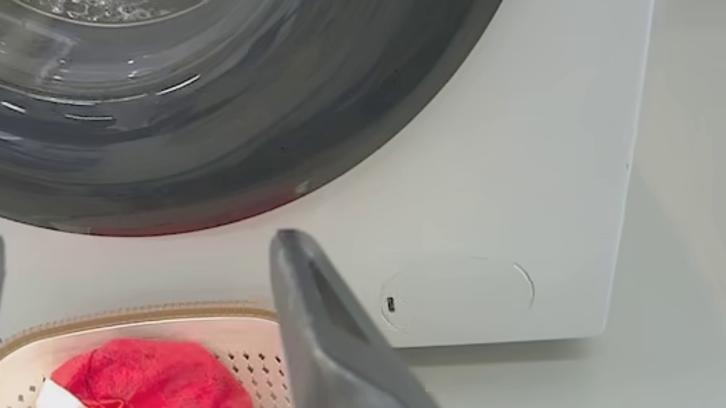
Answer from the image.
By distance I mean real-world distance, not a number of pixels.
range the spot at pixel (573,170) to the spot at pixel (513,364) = 0.206 m
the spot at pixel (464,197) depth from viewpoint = 0.529 m
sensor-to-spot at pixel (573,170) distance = 0.522 m
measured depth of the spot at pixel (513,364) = 0.648 m
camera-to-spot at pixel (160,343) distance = 0.517 m
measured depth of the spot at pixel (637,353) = 0.648 m
